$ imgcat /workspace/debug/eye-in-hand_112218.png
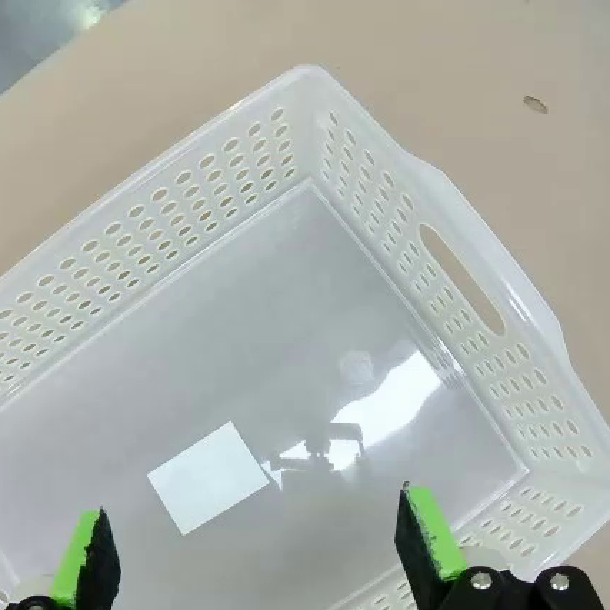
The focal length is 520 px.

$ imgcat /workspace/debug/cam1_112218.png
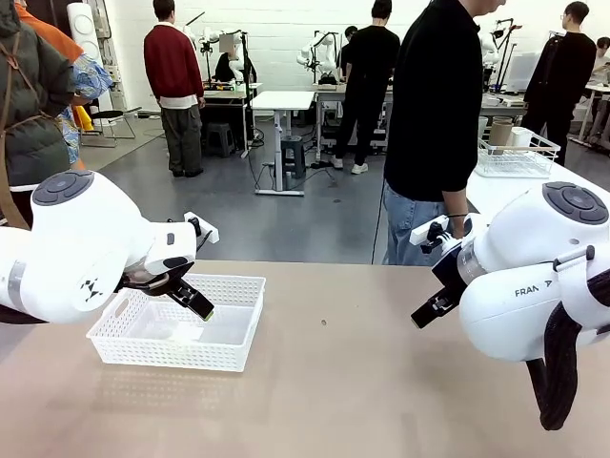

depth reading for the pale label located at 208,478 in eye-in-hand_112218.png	241 mm
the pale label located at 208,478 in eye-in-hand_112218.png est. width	35 mm
